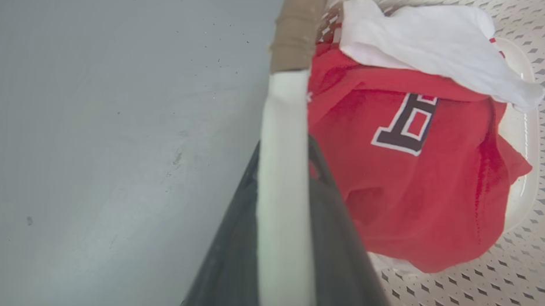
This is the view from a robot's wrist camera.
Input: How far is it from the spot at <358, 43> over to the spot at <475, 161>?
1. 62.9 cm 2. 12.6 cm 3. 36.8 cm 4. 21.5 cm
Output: 2. 12.6 cm
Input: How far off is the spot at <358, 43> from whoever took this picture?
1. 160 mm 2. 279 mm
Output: 1. 160 mm
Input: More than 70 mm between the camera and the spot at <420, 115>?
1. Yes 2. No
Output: 1. Yes
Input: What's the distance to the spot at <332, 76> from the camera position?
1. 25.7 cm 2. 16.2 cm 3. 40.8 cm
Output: 2. 16.2 cm
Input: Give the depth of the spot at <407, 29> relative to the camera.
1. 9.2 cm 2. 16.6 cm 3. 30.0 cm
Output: 2. 16.6 cm
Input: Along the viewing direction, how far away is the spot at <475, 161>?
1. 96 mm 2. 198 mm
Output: 2. 198 mm
